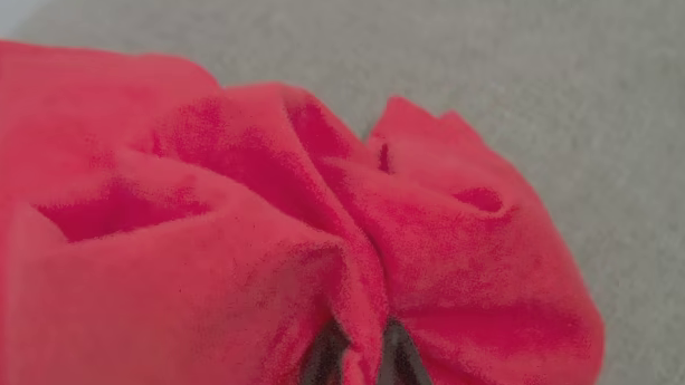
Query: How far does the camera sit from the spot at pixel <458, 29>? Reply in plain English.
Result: Measured from the camera, the spot at pixel <458, 29> is 23.9 centimeters away.
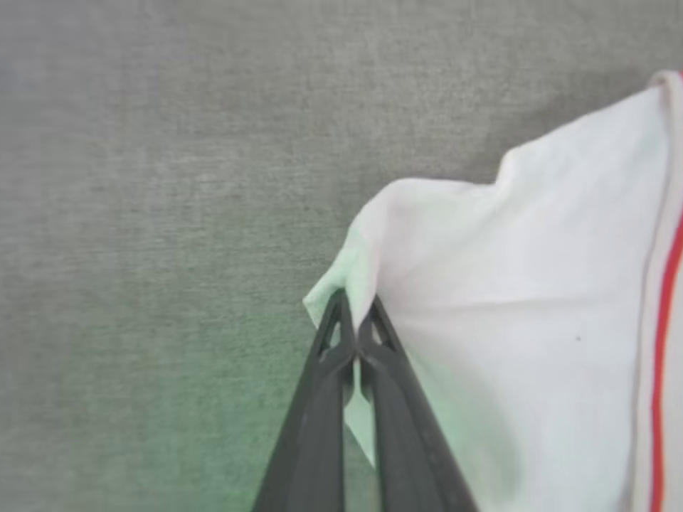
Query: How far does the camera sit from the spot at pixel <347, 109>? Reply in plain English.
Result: Measured from the camera, the spot at pixel <347, 109> is 12.7 centimeters away.
